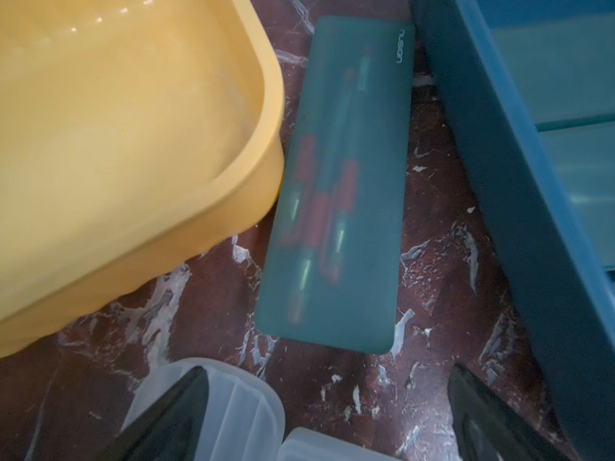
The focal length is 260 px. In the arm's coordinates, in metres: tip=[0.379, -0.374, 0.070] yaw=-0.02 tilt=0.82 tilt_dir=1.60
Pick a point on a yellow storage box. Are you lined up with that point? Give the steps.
Yellow storage box: pixel (121, 101)
Going straight down, the gripper lands at: (331, 359)
Error right in the picture ≈ -0.156 m
Error up in the picture ≈ 0.166 m
Picture right, in the arm's axes = (cos(yaw), sin(yaw)) = (cos(-0.02), sin(-0.02)) = (1.000, -0.020)
Picture up, in the arm's axes = (-sin(yaw), cos(yaw)) = (0.020, 1.000)
Move = error right × picture right + error up × picture up = -0.156 × (1.000, -0.020) + 0.166 × (0.020, 1.000) = (-0.153, 0.169) m
Target = tip + move = (0.379, -0.374) + (-0.153, 0.169) = (0.226, -0.205) m
Distance to move = √((-0.153)² + 0.169²) = 0.228 m
Lined up (within 0.02 m)? 0.228 ≥ 0.02, so no
